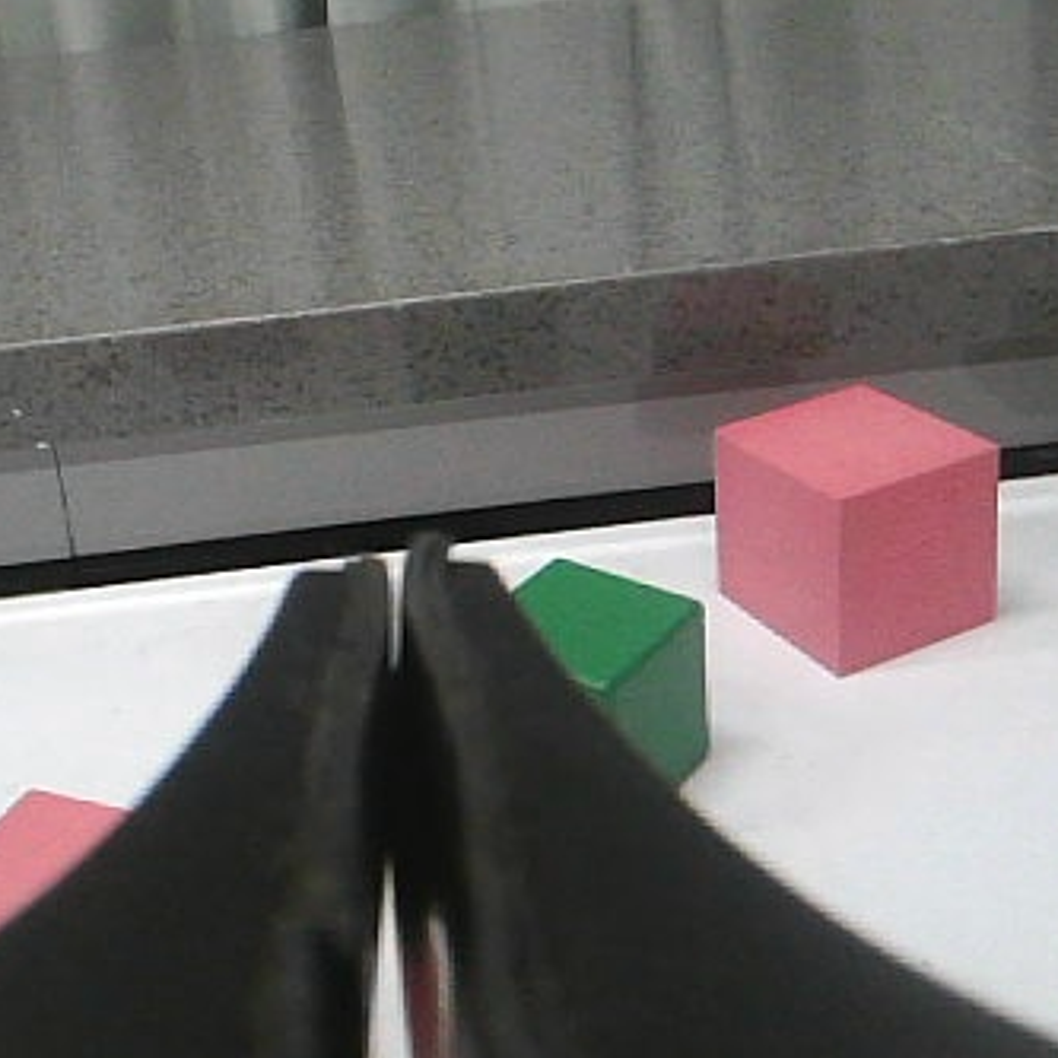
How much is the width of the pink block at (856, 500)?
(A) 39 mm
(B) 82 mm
B

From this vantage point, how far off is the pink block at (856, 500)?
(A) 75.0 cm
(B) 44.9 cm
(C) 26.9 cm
B

